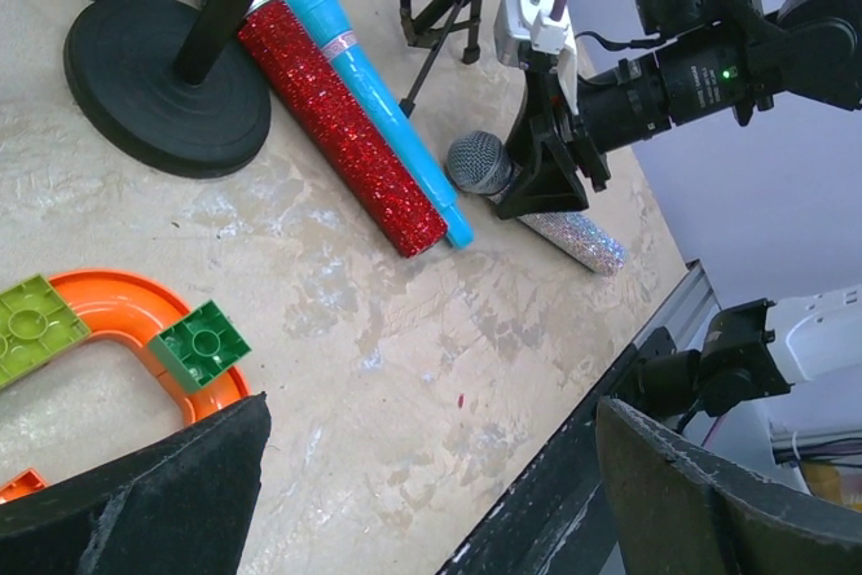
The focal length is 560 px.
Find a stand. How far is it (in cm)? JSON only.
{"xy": [161, 71], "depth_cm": 30.6}
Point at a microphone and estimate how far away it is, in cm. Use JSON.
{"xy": [482, 169], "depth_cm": 46.0}
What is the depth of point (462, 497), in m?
0.396
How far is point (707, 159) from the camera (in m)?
0.750
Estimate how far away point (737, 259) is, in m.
0.779
